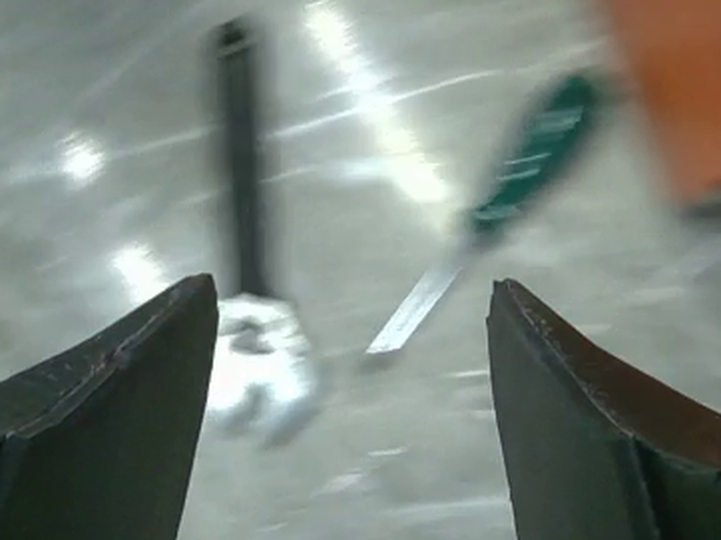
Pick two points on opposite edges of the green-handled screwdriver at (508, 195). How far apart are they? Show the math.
Actual span ≈ 14.2 cm
Edge pixels: (403, 346), (590, 78)
Apparent span = √((590 - 403)² + (346 - 78)²) = 327 px
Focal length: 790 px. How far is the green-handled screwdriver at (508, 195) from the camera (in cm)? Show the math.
Depth = focal length × actual span / apparent span = 790 × 14.2 / 327 = 34.3 cm
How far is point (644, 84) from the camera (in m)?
0.322
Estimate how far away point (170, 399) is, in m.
0.118
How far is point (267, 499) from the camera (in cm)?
33.5
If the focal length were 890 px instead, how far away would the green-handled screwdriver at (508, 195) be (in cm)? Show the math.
Depth = focal length × actual span / apparent span = 890 × 14.2 / 327 = 38.6 cm
